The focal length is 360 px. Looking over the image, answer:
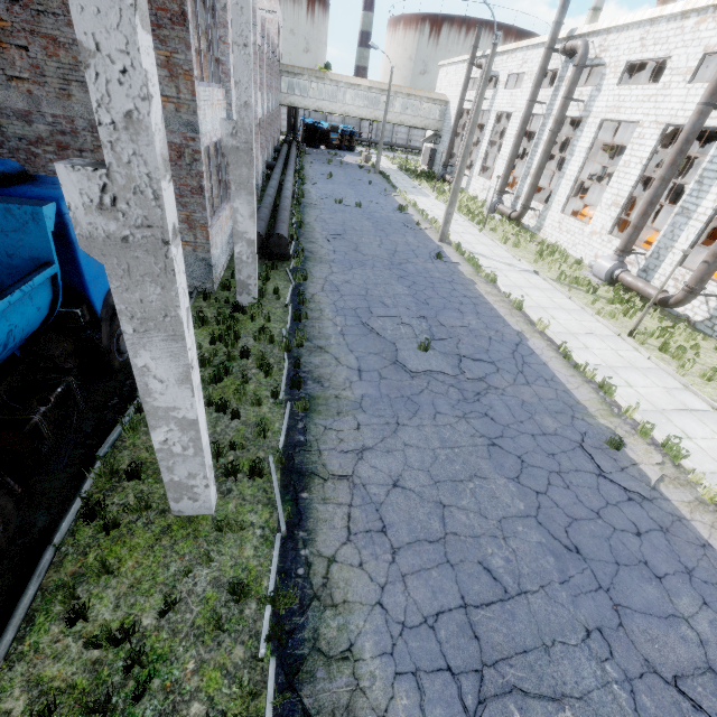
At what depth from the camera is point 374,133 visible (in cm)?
6259

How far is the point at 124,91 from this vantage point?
8.47 feet

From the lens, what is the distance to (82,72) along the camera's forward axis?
8.17 m

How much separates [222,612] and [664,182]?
70.7 feet

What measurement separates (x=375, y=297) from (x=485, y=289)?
5299mm

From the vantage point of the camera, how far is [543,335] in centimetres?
1249

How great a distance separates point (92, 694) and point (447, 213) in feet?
67.9

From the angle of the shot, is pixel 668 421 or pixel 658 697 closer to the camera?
pixel 658 697

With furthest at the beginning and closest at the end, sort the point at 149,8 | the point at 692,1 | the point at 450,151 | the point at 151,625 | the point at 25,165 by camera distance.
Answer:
the point at 450,151
the point at 692,1
the point at 25,165
the point at 149,8
the point at 151,625

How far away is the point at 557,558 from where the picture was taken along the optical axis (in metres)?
5.90

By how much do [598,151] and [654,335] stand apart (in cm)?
4153

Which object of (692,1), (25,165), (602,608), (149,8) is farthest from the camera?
(692,1)

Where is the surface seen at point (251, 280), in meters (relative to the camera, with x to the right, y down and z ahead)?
(-3.22, -2.34, 10.77)

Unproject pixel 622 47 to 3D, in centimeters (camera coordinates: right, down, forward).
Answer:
(1409, -1660, 1914)

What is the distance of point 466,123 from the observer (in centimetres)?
3672

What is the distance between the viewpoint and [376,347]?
10.3 meters

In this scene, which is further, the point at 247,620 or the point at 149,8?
the point at 149,8

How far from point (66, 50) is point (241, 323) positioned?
22.9ft

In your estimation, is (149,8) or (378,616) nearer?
(378,616)

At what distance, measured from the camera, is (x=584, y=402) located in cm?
957

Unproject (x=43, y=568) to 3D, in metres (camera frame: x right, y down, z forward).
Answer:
(-4.10, 2.73, 4.66)

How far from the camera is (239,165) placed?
354 inches

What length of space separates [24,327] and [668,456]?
500 inches
